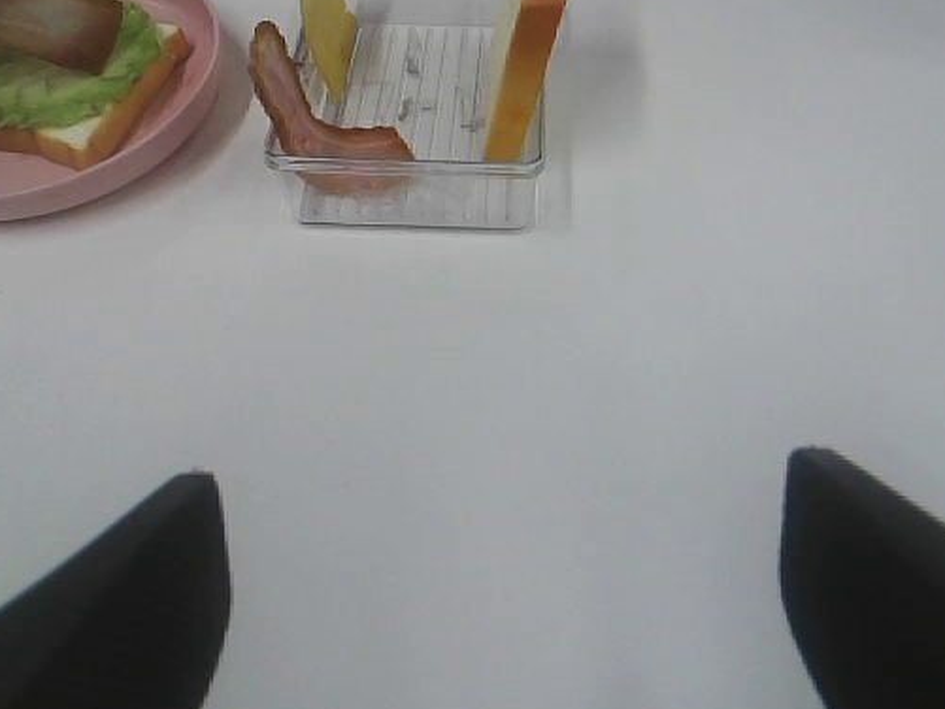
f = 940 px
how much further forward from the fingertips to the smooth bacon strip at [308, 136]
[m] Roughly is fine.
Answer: around 0.34m
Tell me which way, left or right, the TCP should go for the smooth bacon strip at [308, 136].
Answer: left
